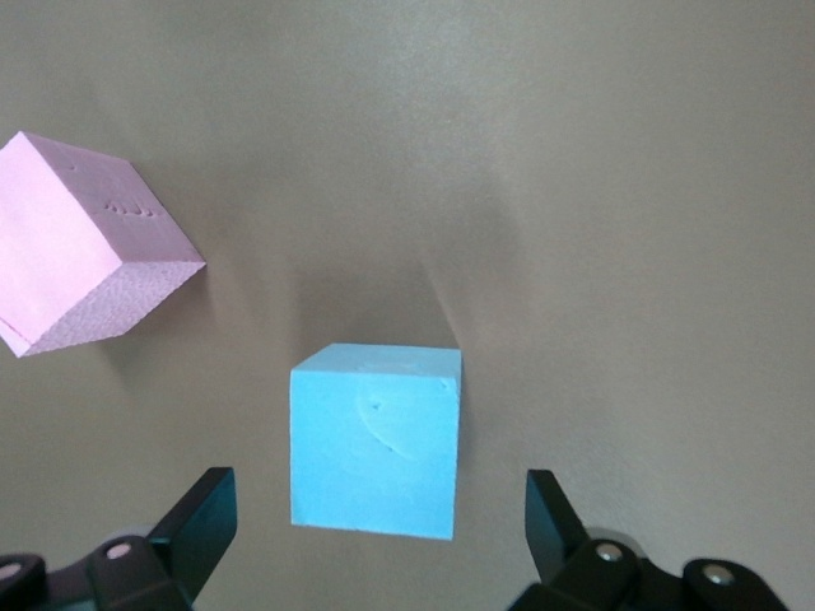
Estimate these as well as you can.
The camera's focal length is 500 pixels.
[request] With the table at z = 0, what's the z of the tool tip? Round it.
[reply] Approximately 7 centimetres.
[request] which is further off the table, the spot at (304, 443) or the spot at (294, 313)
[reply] The spot at (304, 443).
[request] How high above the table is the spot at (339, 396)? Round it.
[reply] Approximately 6 centimetres.
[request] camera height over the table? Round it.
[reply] Approximately 23 centimetres.
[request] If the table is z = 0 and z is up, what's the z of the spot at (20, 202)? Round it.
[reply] Approximately 6 centimetres.
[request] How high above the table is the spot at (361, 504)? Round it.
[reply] Approximately 6 centimetres.
